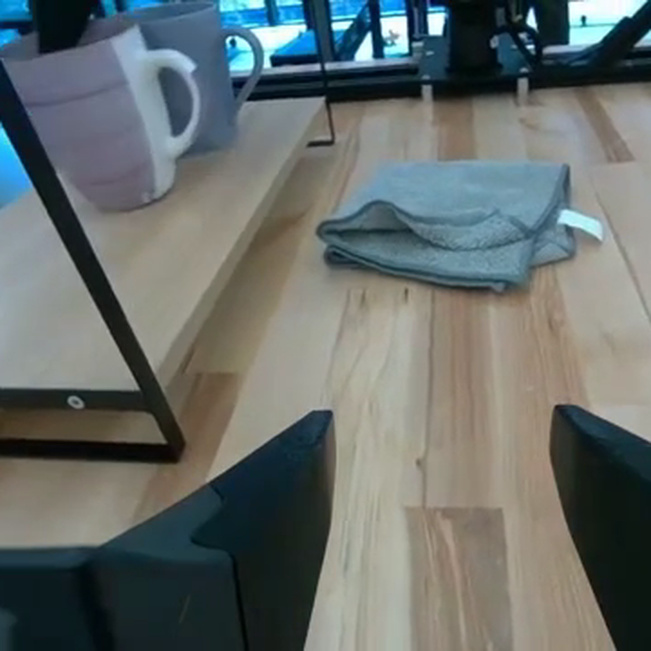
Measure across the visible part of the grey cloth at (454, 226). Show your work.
Real size ≈ 16.3 cm
Edges: (320, 226), (559, 226)
Size in the image = 559 - 320 = 239 px
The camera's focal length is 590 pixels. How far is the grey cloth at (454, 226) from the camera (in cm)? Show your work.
Depth = focal length * real size / size in the image = 590 * 16.3 / 239 = 40.2 cm
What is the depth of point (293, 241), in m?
0.43
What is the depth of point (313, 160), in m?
0.56
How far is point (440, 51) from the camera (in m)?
0.73
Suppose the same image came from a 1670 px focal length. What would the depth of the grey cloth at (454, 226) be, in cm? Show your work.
Depth = focal length * real size / size in the image = 1670 * 16.3 / 239 = 113.9 cm
